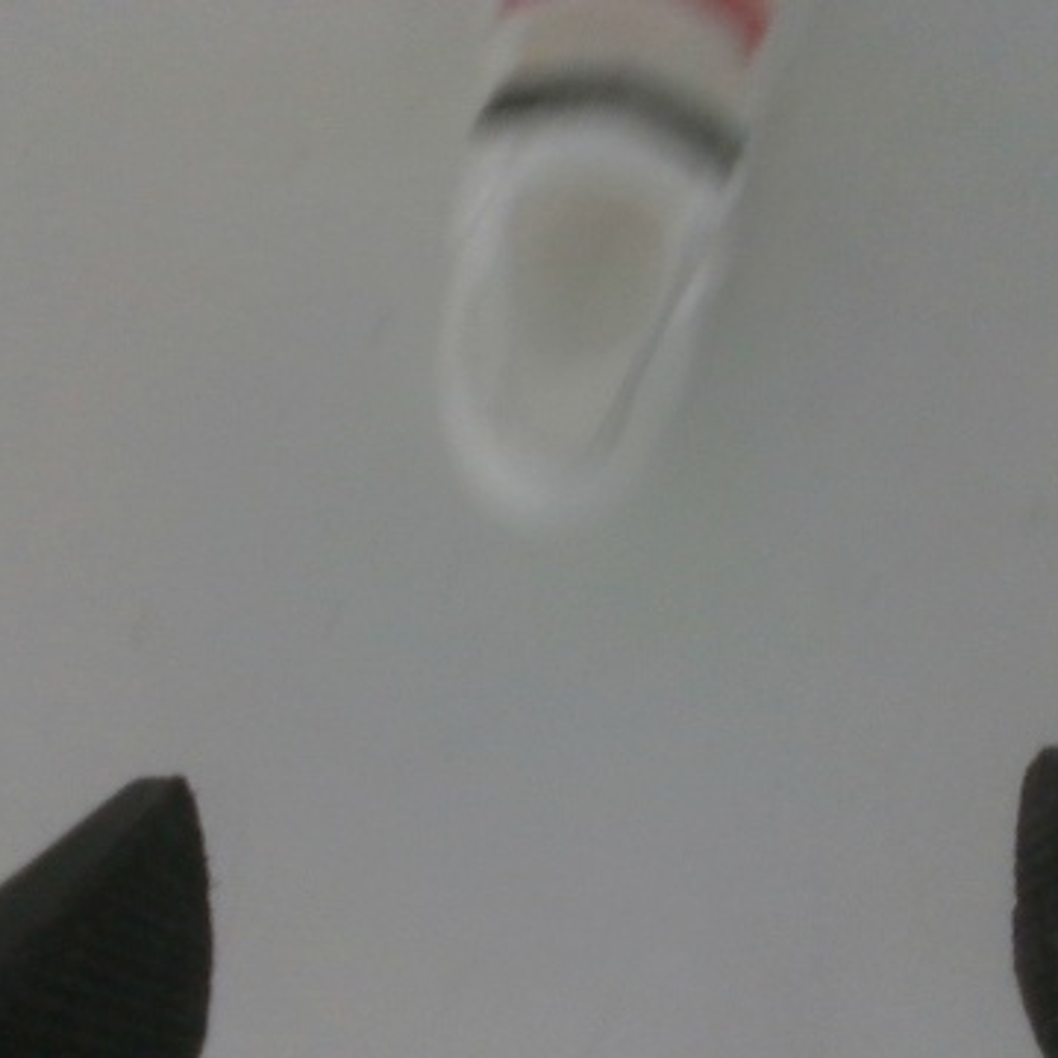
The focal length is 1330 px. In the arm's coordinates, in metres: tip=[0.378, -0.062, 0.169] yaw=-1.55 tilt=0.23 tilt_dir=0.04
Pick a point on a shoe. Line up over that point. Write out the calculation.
Shoe: pixel (595, 295)
Going straight down, the gripper lands at: (605, 593)
Error right in the picture ≈ -0.001 m
Error up in the picture ≈ 0.057 m
Picture right, in the arm's axes = (cos(yaw), sin(yaw)) = (cos(-1.55), sin(-1.55)) = (0.021, -1.000)
Picture up, in the arm's axes = (-sin(yaw), cos(yaw)) = (1.000, 0.021)
Move = error right * picture right + error up * picture up = -0.001 * (0.021, -1.000) + 0.057 * (1.000, 0.021) = (0.057, 0.002) m
New position = tip + move = (0.378, -0.062) + (0.057, 0.002) = (0.435, -0.060) m
Length of the move = sqrt(0.057^2 + 0.002^2) = 0.057 m
Lined up to begin with (within 0.02 m)? 0.057 >= 0.02, so no
